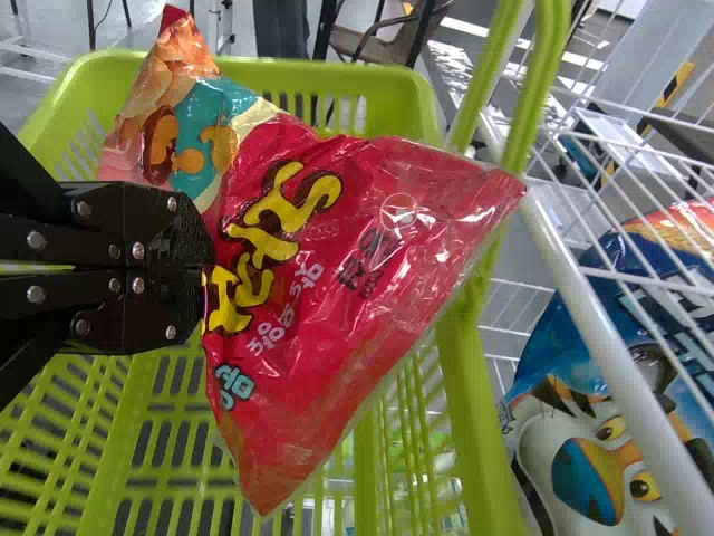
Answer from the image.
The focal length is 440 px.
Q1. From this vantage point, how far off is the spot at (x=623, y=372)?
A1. Approximately 14.8 cm.

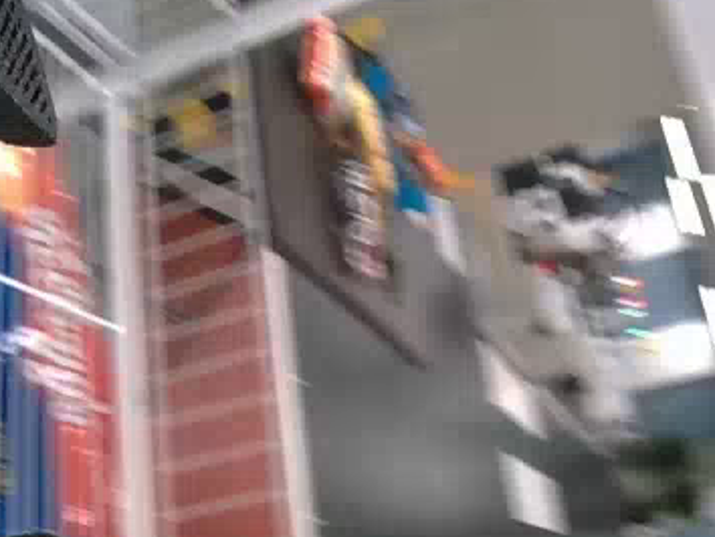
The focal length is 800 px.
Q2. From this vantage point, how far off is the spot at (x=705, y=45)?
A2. Approximately 39.3 cm.

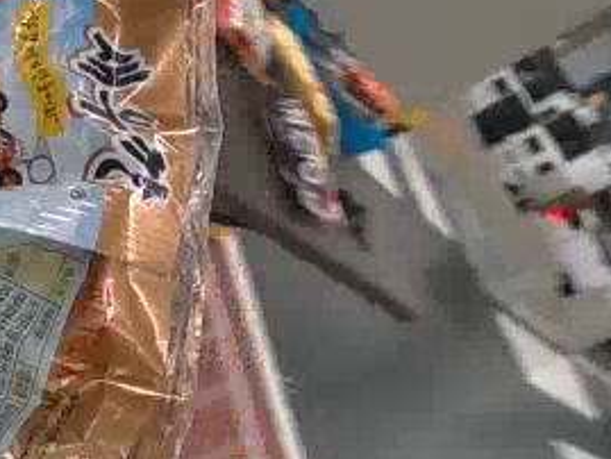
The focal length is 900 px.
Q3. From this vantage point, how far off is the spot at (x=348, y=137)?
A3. Approximately 183.3 cm.

